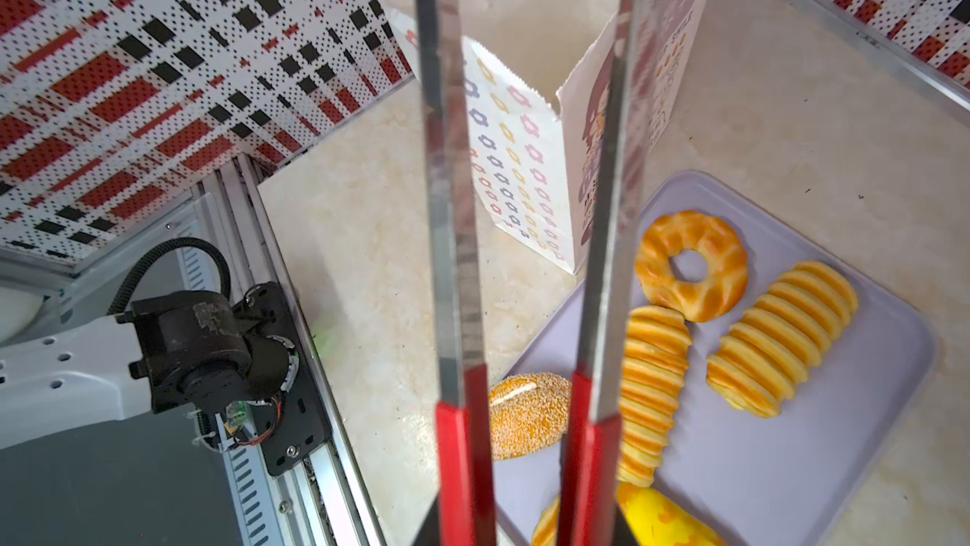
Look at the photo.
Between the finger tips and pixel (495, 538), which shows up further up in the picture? the finger tips
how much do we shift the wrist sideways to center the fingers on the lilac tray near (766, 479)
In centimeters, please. right: 21.0
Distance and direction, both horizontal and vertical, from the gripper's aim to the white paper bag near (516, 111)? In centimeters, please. left: 0.0; up: 6.2
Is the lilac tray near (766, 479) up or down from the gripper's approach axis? down
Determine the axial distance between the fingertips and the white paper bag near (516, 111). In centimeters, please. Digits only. 14.2
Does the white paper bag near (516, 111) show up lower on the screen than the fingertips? no
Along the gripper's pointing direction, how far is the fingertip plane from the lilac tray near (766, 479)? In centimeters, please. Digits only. 14.1
